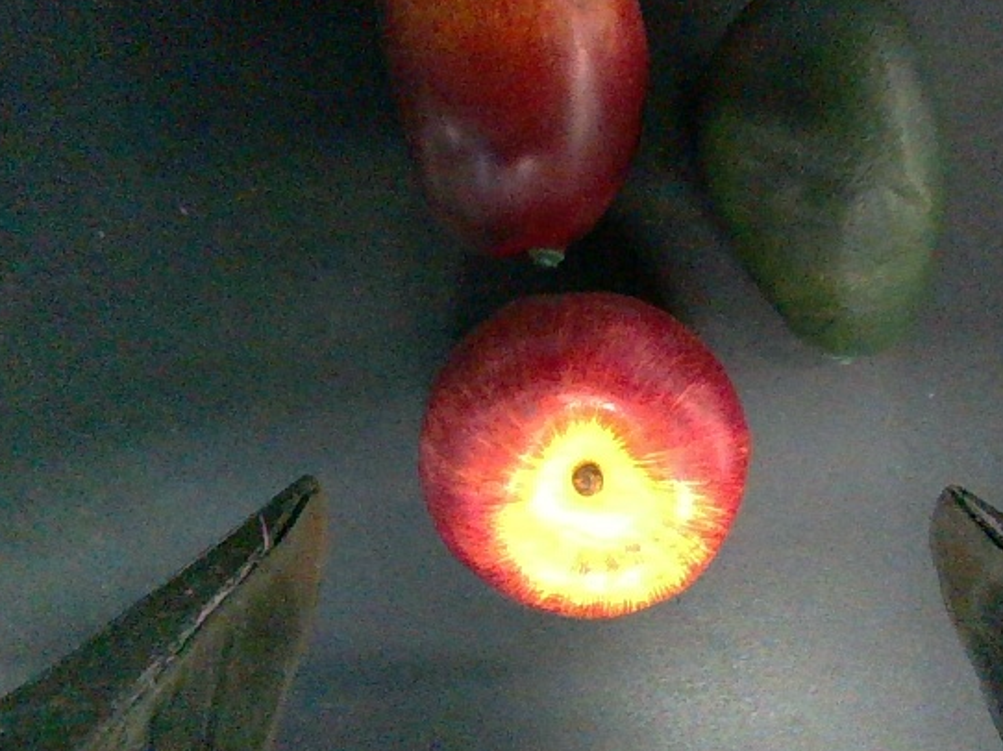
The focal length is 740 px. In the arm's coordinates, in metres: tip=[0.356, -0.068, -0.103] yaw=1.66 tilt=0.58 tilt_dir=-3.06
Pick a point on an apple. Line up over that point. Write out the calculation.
Apple: at (585, 474)
Going straight down, the gripper lands at: (601, 466)
Offset right in the image: about -0.003 m
Offset up in the image: about -0.002 m
Image right, in the arm's axes = (cos(yaw), sin(yaw)) = (cos(1.66), sin(1.66)) = (-0.089, 0.996)
Image up, in the arm's axes = (-sin(yaw), cos(yaw)) = (-0.996, -0.089)
Move = offset right * image right + offset up * image up = -0.003 * (-0.089, 0.996) + (-0.002) * (-0.996, -0.089) = (0.002, -0.003) m
Target = tip + move = (0.356, -0.068) + (0.002, -0.003) = (0.358, -0.071) m
Length of the move = sqrt(0.002^2 + (-0.003)^2) = 0.004 m
Lined up before moving (within 0.02 m)? 0.004 < 0.02, so yes
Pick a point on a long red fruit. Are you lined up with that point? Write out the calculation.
Long red fruit: at (511, 58)
Going straight down, the gripper lands at: (601, 466)
Offset right in the image: about -0.020 m
Offset up in the image: about 0.087 m
Image right, in the arm's axes = (cos(yaw), sin(yaw)) = (cos(1.66), sin(1.66)) = (-0.089, 0.996)
Image up, in the arm's axes = (-sin(yaw), cos(yaw)) = (-0.996, -0.089)
Move = offset right * image right + offset up * image up = -0.020 * (-0.089, 0.996) + 0.087 * (-0.996, -0.089) = (-0.085, -0.028) m
Target = tip + move = (0.356, -0.068) + (-0.085, -0.028) = (0.271, -0.096) m
Length of the move = sqrt((-0.085)^2 + (-0.028)^2) = 0.089 m
Lined up (within 0.02 m)? 0.089 >= 0.02, so no
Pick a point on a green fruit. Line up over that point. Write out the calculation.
Green fruit: at (826, 150)
Going straight down, the gripper lands at: (601, 466)
Offset right in the image: about 0.049 m
Offset up in the image: about 0.070 m
Image right, in the arm's axes = (cos(yaw), sin(yaw)) = (cos(1.66), sin(1.66)) = (-0.089, 0.996)
Image up, in the arm's axes = (-sin(yaw), cos(yaw)) = (-0.996, -0.089)
Move = offset right * image right + offset up * image up = 0.049 * (-0.089, 0.996) + 0.070 * (-0.996, -0.089) = (-0.074, 0.043) m
Target = tip + move = (0.356, -0.068) + (-0.074, 0.043) = (0.282, -0.025) m
Length of the move = sqrt((-0.074)^2 + 0.043^2) = 0.086 m
Lined up before moving (within 0.02 m)? 0.086 >= 0.02, so no
